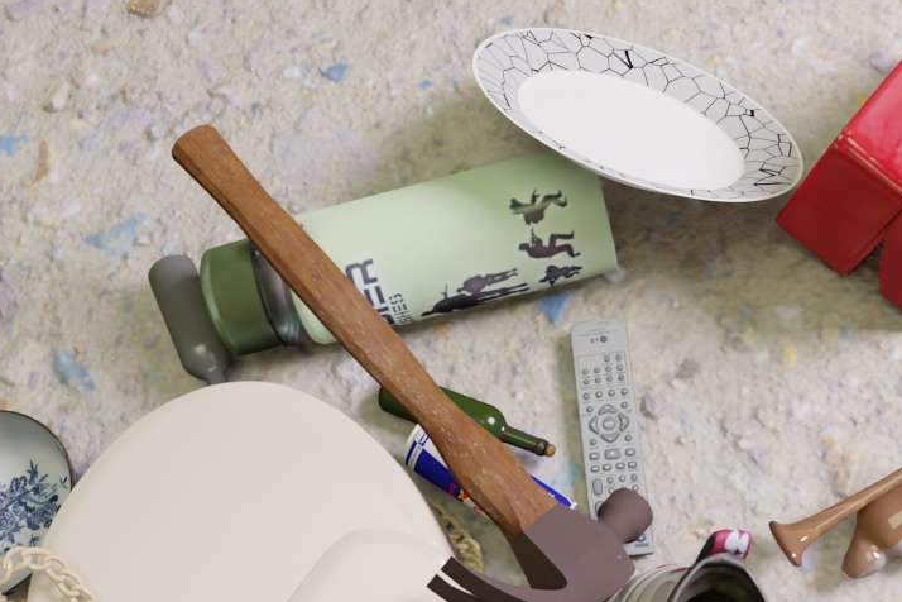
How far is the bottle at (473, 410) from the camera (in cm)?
64.7
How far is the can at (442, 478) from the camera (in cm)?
62.1
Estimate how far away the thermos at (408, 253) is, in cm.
65.7
